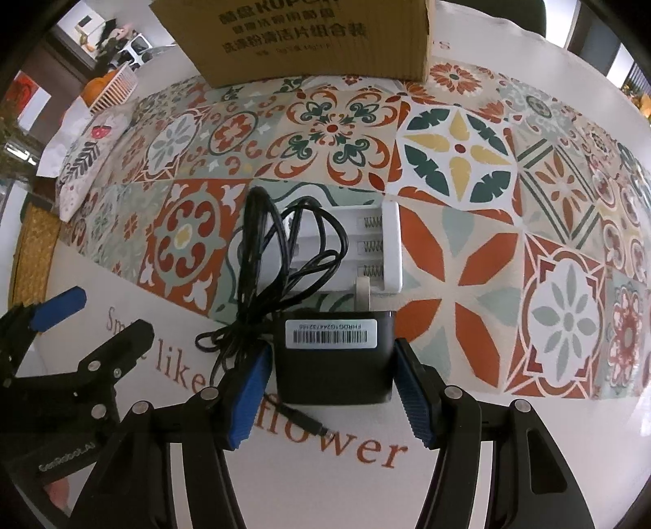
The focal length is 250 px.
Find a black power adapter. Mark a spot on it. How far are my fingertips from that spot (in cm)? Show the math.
Where the fingertips would meet: at (331, 349), depth: about 12.9 cm
Black power adapter: at (333, 359), depth: about 9.8 cm
Forward = object depth - fingertip depth = 9.8 - 12.9 = -3.1 cm
Right of the fingertips: about 0.1 cm
Down from the fingertips: about -0.5 cm
Straight-line distance = sqrt(forward^2 + right^2 + down^2) = sqrt((-3.1)^2 + 0.1^2 + (-0.5)^2) = 3.1 cm
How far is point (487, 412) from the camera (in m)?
0.065
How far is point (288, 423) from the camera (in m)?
0.127
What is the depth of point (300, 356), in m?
0.098
